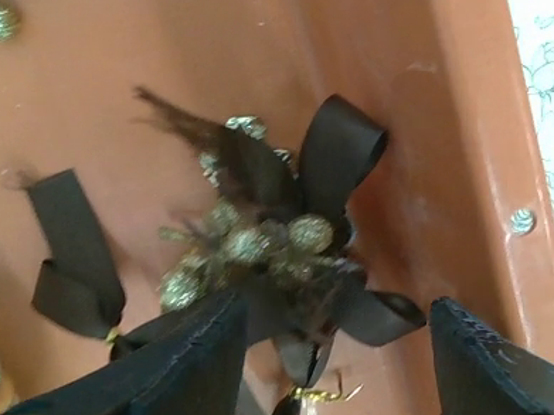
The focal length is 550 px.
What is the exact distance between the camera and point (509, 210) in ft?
0.372

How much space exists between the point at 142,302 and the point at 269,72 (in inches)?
4.07

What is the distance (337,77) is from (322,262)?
0.250 feet

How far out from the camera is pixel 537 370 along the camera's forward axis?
0.282 feet

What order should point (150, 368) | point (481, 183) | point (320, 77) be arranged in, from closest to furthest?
point (150, 368), point (481, 183), point (320, 77)

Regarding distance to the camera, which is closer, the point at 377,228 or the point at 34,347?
the point at 377,228

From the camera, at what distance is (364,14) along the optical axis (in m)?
0.149

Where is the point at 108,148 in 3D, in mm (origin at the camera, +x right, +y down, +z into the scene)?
(-62, -22, 217)

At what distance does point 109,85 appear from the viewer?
21.2cm

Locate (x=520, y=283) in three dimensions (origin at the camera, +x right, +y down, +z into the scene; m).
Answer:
(0.054, 0.017, 0.116)

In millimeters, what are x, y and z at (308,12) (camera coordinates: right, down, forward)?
(12, -71, 204)

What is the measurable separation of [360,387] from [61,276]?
0.413ft

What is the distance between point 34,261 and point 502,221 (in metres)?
0.182

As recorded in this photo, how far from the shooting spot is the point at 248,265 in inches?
6.13

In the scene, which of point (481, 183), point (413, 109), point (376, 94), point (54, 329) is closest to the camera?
point (481, 183)

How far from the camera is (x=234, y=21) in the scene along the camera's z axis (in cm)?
20.6

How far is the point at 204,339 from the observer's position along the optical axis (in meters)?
0.109

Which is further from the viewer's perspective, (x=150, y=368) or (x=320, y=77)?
(x=320, y=77)

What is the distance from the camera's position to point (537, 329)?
11.8 centimetres

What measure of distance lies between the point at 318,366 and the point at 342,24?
123mm

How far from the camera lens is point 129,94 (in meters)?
0.213
